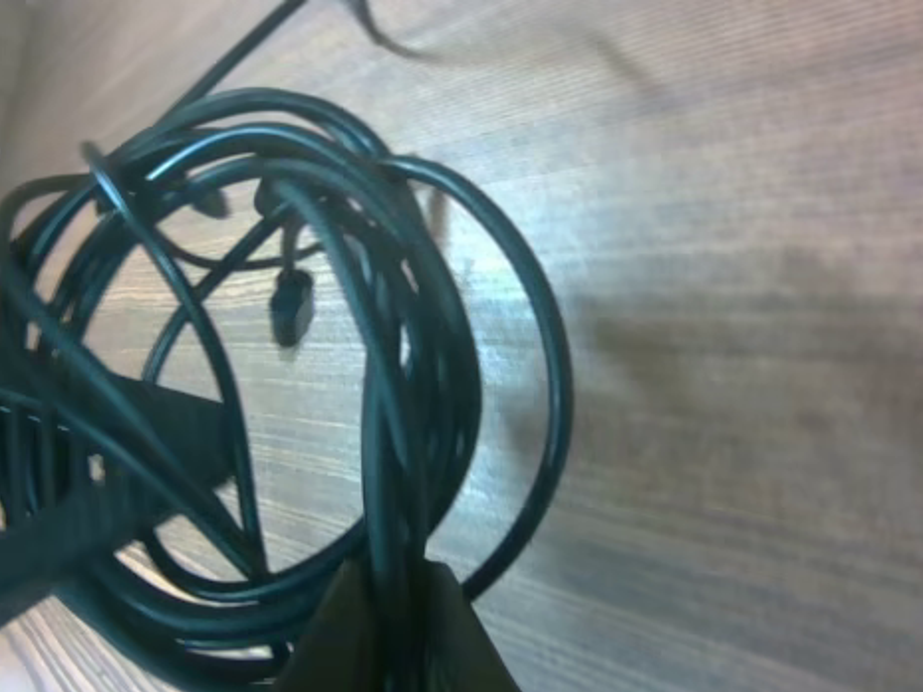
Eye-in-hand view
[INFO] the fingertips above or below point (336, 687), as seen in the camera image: Above.
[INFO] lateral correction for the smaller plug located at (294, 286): Left.
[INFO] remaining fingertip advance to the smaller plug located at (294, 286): 19.2 cm.
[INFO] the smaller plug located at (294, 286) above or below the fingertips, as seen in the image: Above.
